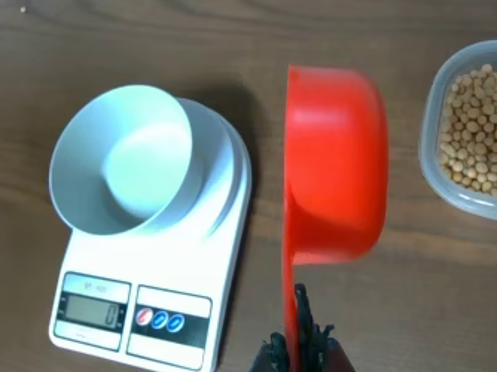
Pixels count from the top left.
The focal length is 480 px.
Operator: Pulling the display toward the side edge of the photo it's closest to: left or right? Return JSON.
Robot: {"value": "left"}
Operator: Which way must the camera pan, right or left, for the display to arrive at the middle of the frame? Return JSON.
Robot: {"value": "left"}
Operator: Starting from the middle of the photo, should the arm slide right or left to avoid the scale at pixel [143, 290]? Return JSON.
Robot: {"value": "right"}
